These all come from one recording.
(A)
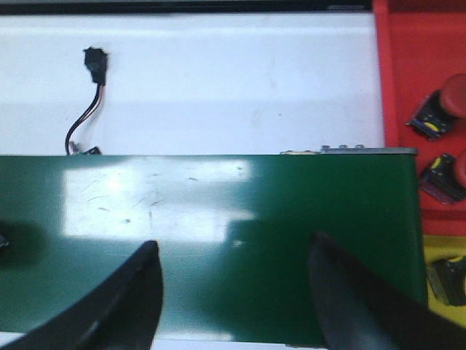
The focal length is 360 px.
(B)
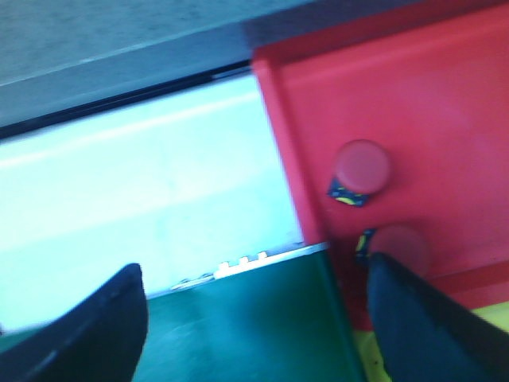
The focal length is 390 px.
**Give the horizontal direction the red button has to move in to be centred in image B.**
Left.

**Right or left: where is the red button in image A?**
Right.

